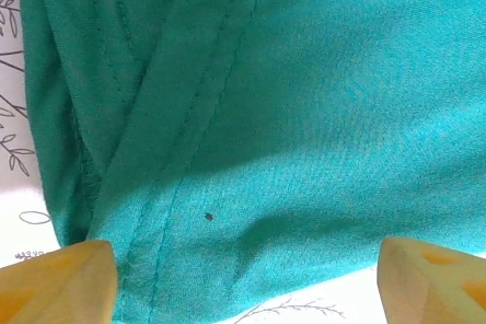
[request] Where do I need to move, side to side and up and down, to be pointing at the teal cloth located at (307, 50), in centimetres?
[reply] 1.6 cm right / 3.4 cm up
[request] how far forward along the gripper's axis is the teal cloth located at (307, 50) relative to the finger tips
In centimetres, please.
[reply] 4.0 cm
